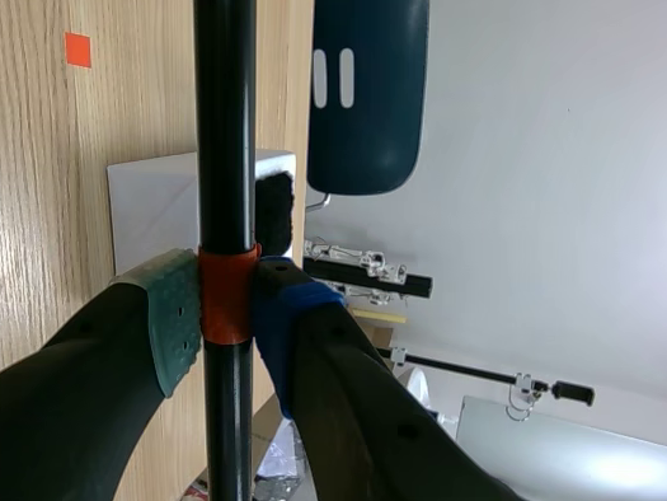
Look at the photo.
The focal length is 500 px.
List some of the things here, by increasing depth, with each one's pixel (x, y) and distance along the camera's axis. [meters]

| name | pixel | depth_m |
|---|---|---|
| orange tape square | [78, 46] | 0.313 |
| white plastic part | [398, 354] | 1.213 |
| black metal rod | [419, 286] | 1.856 |

